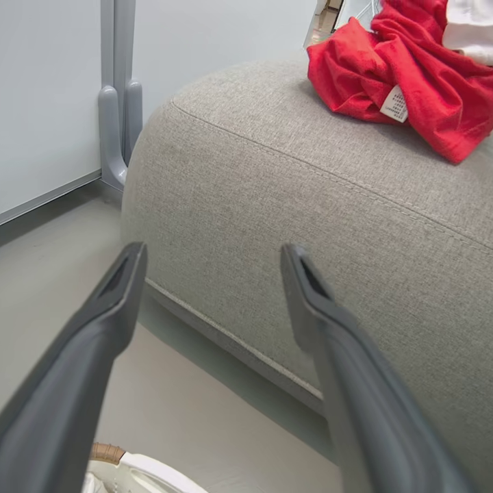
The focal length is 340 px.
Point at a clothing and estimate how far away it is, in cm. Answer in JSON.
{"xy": [457, 98], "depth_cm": 26.3}
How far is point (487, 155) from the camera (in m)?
0.30
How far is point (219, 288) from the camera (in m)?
0.36
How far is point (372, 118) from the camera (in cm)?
30.3
